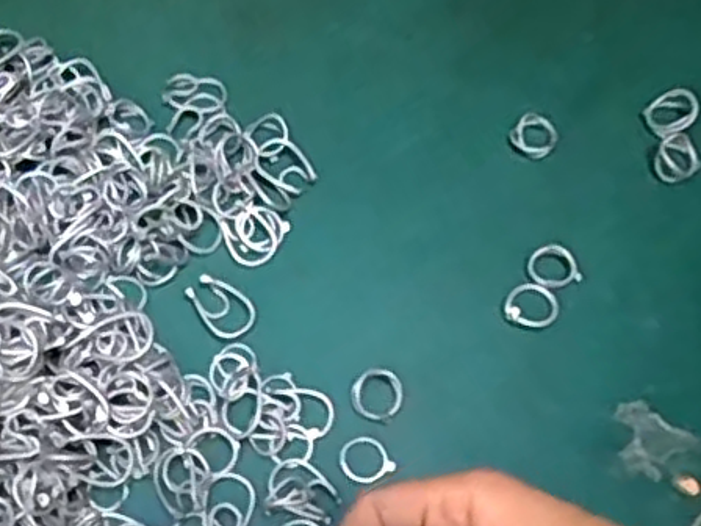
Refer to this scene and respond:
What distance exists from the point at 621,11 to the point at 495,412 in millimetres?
241

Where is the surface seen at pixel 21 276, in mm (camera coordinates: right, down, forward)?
(-150, 6, 407)

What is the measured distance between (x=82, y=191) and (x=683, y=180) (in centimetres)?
28.9

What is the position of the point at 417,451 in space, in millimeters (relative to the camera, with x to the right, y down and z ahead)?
(28, 82, 401)

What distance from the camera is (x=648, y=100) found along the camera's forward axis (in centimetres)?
50.0

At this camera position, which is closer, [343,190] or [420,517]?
[420,517]

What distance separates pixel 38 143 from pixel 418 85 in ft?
0.643

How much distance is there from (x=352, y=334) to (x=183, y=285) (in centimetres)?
8.2

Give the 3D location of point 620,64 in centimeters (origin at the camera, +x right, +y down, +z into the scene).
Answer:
(13.3, -9.7, 51.1)

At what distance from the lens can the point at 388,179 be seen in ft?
1.549

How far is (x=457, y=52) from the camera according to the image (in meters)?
0.519

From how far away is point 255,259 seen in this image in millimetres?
442

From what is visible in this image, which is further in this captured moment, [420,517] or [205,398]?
[205,398]

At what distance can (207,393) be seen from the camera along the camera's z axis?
40.4 cm

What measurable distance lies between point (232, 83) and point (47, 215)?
0.403ft

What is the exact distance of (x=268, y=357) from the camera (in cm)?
41.8

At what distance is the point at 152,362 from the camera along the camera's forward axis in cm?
39.4

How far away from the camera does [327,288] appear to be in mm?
439

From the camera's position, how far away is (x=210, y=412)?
1.304 ft

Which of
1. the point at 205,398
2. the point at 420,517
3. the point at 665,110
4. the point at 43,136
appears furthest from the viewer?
the point at 665,110

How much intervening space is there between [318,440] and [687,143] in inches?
9.25

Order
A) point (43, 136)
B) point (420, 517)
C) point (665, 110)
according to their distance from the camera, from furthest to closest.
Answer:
1. point (665, 110)
2. point (43, 136)
3. point (420, 517)
